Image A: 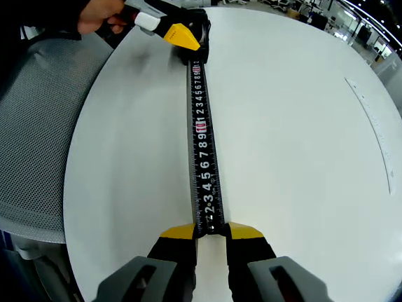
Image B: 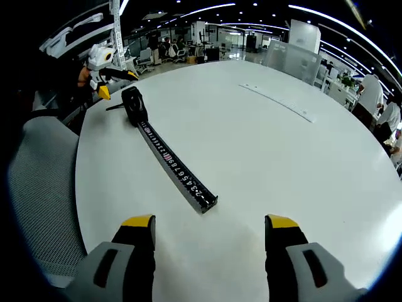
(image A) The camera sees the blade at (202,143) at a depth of 5.7 inches.
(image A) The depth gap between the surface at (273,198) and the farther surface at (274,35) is 5.1 inches.
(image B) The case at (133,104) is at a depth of 10.0 inches.
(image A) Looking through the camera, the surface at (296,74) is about 7.8 inches away.
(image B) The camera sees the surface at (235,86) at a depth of 17.2 inches.
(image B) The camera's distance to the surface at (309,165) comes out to 8.0 inches.
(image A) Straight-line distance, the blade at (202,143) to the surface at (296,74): 8.5 inches.
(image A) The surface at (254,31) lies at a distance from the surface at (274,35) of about 2.3 inches.
